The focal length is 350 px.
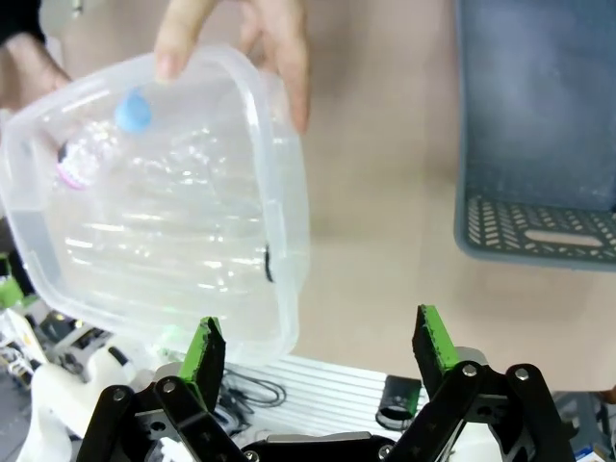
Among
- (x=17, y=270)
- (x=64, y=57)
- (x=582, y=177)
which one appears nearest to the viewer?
(x=582, y=177)

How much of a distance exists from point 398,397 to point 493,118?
0.551 m

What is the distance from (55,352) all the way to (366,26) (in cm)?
220.1

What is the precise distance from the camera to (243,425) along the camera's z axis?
3.087 ft

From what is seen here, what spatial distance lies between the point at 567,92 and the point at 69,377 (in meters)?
1.013

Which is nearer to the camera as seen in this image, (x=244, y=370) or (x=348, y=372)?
(x=348, y=372)

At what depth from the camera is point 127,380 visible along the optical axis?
0.701 m

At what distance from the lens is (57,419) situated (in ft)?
1.987

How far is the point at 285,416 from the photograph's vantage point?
863 millimetres

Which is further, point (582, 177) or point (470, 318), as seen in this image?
point (470, 318)

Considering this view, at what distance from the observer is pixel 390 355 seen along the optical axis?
1.565 feet

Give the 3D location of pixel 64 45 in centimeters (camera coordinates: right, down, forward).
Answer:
(-44.5, -35.0, 45.1)

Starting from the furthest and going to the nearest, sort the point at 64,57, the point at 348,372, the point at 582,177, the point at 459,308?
the point at 348,372
the point at 64,57
the point at 459,308
the point at 582,177

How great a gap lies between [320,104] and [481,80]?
0.176m

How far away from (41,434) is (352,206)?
35.48 inches

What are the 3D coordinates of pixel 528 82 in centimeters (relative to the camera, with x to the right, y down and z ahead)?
(22.2, -15.7, 27.8)

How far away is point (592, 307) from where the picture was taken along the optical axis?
33.9 centimetres

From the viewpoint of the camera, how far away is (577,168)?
290 millimetres

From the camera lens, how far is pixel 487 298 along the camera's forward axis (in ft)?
1.279

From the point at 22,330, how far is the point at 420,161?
6.282ft

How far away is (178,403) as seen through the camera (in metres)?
0.085

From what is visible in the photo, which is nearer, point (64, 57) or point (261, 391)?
point (64, 57)

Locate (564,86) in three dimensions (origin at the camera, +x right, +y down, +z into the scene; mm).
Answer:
(261, -155, 263)
